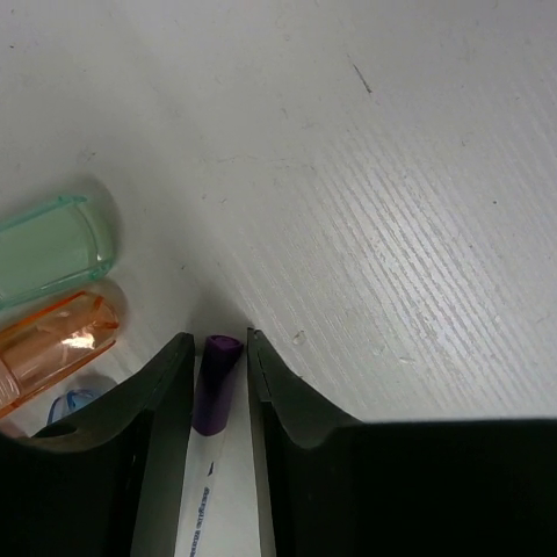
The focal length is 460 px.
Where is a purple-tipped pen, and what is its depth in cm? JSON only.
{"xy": [215, 388], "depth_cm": 14.5}
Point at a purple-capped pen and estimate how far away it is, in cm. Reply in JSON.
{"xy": [223, 351], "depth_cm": 14.5}
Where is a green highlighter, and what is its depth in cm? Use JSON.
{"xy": [55, 248], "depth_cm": 13.3}
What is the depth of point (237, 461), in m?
0.158
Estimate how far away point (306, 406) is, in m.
0.085
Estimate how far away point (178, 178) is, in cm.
14.3
